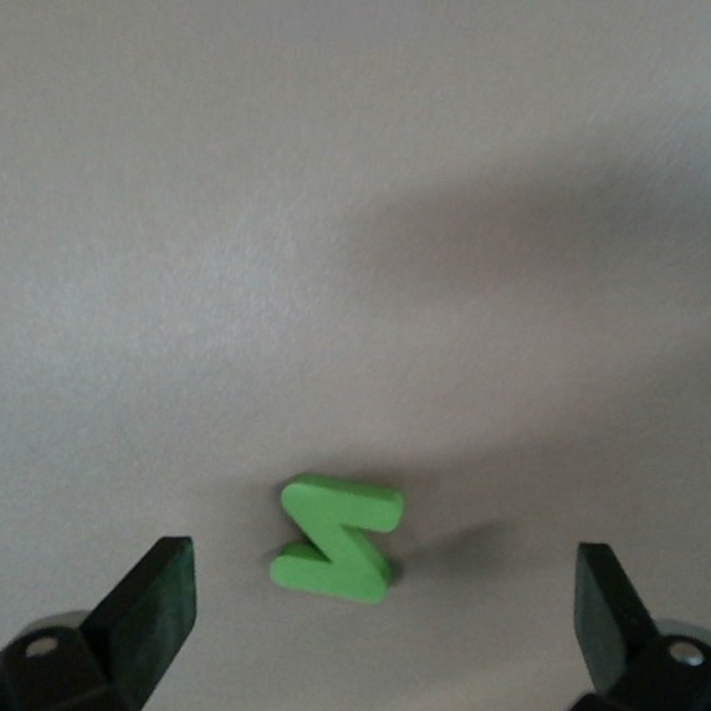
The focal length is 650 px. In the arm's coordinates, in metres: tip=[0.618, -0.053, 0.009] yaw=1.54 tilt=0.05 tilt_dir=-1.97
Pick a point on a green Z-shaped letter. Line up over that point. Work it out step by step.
Green Z-shaped letter: at (333, 539)
Where the gripper would land: (391, 551)
Error right in the image ≈ -0.014 m
Error up in the image ≈ 0.007 m
Image right, in the arm's axes = (cos(yaw), sin(yaw)) = (cos(1.54), sin(1.54)) = (0.031, 1.000)
Image up, in the arm's axes = (-sin(yaw), cos(yaw)) = (-1.000, 0.031)
Move = error right * image right + error up * image up = -0.014 * (0.031, 1.000) + 0.007 * (-1.000, 0.031) = (-0.007, -0.014) m
Goal = tip + move = (0.618, -0.053) + (-0.007, -0.014) = (0.611, -0.067) m
Distance to move = sqrt((-0.007)^2 + (-0.014)^2) = 0.016 m
Lined up already (within 0.02 m)? 0.016 < 0.02, so yes
